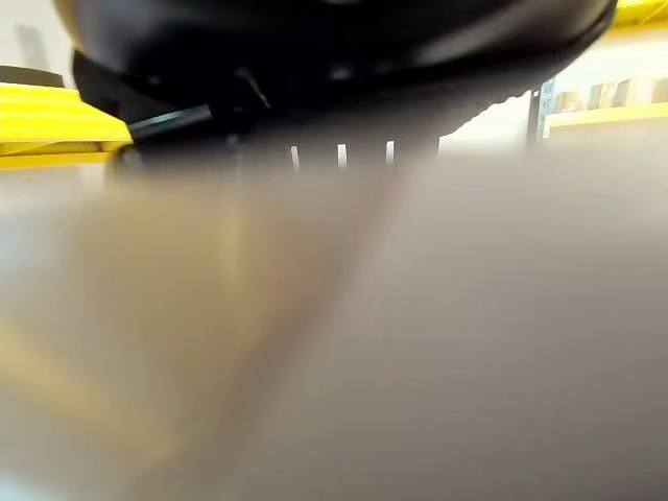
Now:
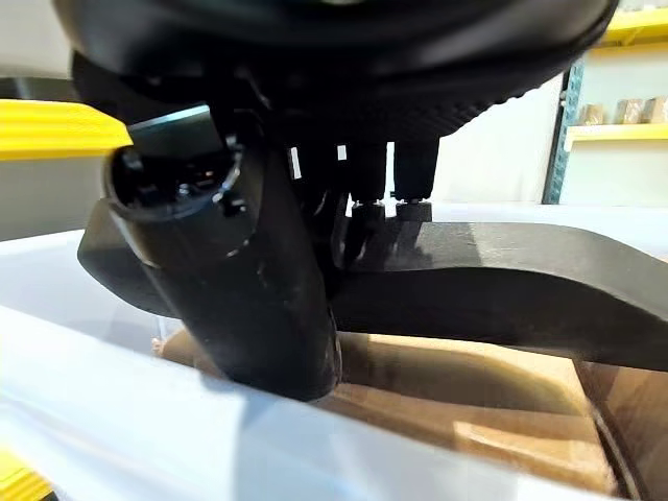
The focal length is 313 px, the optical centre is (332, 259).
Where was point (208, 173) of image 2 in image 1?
moved
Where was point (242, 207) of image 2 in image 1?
moved
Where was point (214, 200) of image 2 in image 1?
moved
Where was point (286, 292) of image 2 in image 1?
moved
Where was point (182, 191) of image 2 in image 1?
moved
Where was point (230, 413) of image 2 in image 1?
out of view
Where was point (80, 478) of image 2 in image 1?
out of view
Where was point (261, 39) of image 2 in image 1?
on the gripper
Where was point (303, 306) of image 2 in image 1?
moved
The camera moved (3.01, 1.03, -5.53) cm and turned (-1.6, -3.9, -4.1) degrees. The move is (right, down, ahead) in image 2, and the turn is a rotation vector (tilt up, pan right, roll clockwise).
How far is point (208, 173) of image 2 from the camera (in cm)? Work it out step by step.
In image 1: it moved, so can't triangulate
Estimated depth ≈ 5.3 cm
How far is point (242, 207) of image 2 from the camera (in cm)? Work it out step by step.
In image 1: it moved, so can't triangulate
Estimated depth ≈ 5.2 cm
